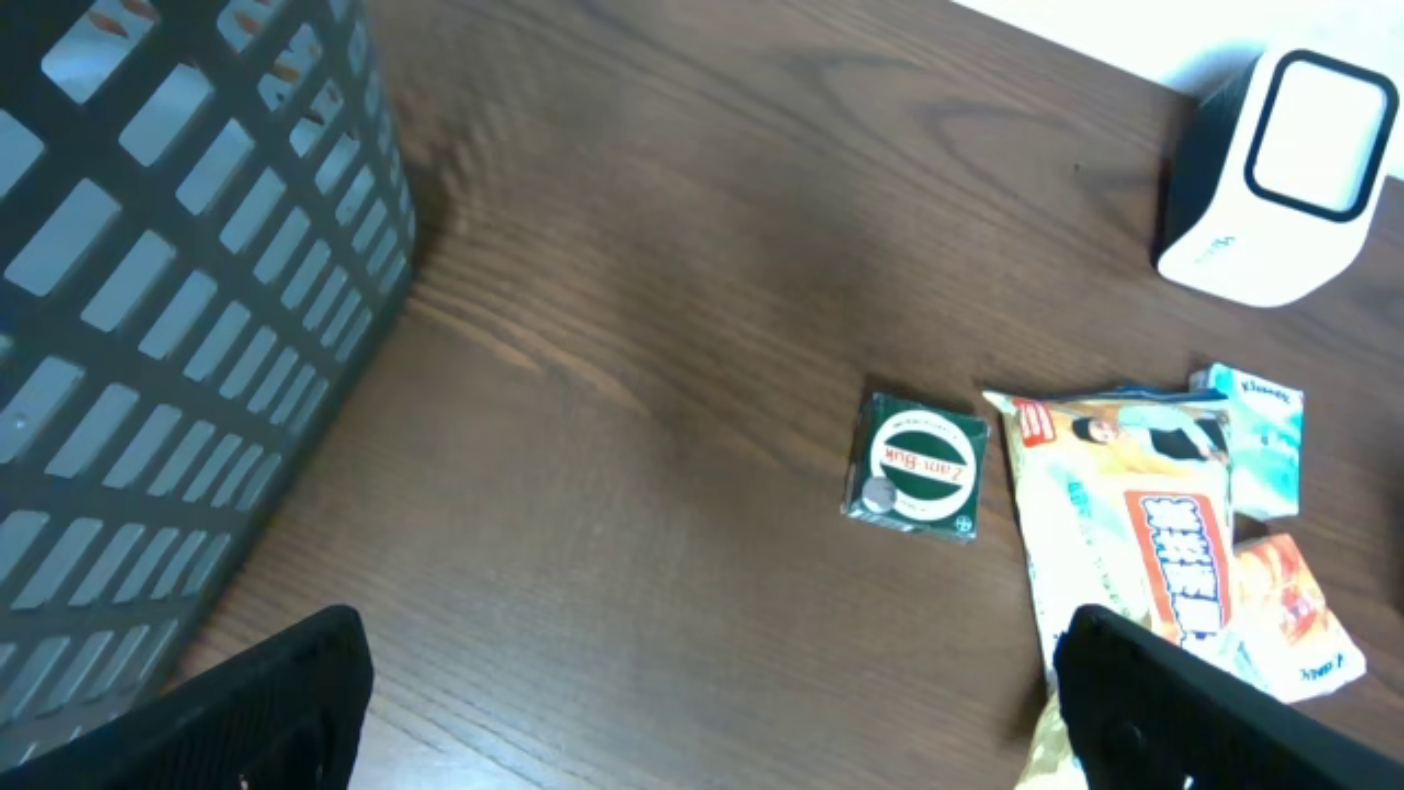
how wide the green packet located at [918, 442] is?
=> 0.064 m.
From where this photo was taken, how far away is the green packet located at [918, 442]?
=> 0.358 m.
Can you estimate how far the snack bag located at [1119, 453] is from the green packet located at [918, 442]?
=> 0.095 m.
